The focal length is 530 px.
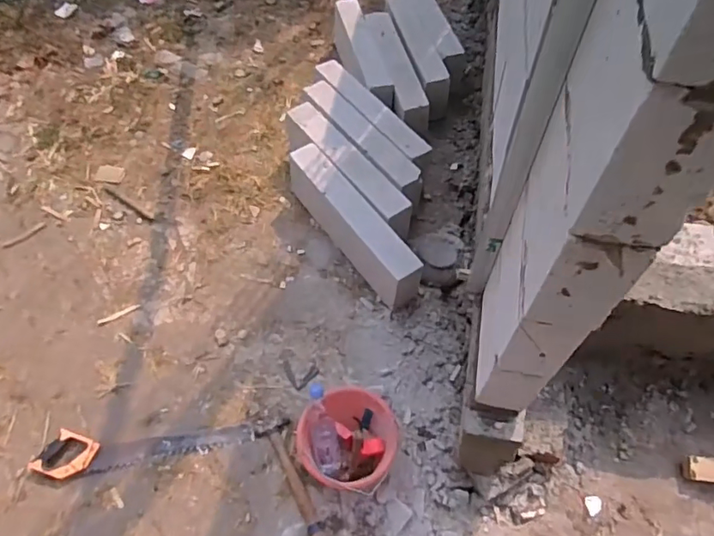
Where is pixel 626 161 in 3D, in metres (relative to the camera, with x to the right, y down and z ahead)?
(0.235, -0.093, 0.462)

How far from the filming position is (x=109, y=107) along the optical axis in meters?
2.171

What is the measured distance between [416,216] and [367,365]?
0.559 meters

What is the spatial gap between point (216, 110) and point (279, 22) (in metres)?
0.629

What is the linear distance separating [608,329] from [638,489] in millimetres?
400

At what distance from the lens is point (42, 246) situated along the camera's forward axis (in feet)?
5.824

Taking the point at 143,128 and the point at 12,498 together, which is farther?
the point at 143,128

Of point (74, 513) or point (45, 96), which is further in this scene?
point (45, 96)

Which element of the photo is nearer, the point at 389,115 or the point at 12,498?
the point at 12,498

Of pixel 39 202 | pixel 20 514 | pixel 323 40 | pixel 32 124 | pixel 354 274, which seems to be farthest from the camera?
pixel 323 40

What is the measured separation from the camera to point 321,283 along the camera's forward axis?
1.685m

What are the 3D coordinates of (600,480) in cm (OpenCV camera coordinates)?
(61.1, 53.4, 133.0)

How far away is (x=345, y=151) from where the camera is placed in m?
1.751

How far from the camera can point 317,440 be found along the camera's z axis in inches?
51.39

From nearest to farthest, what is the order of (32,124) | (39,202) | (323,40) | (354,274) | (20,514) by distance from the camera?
(20,514), (354,274), (39,202), (32,124), (323,40)

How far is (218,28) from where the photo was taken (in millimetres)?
2437

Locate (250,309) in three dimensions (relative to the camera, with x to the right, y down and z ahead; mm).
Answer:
(-331, 129, 1641)

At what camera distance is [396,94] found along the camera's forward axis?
1.880m

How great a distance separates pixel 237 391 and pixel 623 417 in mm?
1047

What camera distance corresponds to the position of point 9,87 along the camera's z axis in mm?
2245

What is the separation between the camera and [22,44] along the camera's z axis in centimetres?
236.4

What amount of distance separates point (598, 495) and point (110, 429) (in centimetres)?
126.7

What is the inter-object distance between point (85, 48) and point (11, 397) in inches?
64.69
